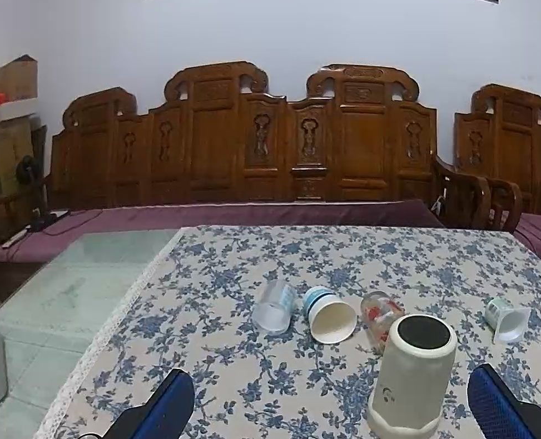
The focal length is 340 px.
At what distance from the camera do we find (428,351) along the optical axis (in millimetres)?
266

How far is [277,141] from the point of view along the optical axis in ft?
5.17

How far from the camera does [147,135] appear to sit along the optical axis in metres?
1.67

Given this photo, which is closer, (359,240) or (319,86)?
(359,240)

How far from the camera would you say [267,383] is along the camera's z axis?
0.41 metres

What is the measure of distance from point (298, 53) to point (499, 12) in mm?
1088

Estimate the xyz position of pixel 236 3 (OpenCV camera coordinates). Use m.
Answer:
(-0.221, -1.089, 1.471)

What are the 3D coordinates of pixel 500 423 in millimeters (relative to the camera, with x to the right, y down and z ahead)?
(65, 58, 69)

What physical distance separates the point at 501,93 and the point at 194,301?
167.5 cm

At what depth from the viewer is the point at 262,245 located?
2.741 feet

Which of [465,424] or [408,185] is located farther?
[408,185]

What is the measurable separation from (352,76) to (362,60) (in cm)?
10.6

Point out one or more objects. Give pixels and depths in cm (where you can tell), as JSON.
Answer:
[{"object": "blue band", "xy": [314, 296]}, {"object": "blue-flowered tablecloth", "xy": [277, 430], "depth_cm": 33.9}, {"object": "tall cream cup", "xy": [413, 380], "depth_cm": 27.1}]

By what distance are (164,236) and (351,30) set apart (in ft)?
4.13

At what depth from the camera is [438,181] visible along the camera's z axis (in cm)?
140.6

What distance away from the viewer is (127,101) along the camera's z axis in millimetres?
1666

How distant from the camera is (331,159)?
1.55m

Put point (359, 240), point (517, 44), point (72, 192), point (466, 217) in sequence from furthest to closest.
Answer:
point (72, 192), point (517, 44), point (466, 217), point (359, 240)
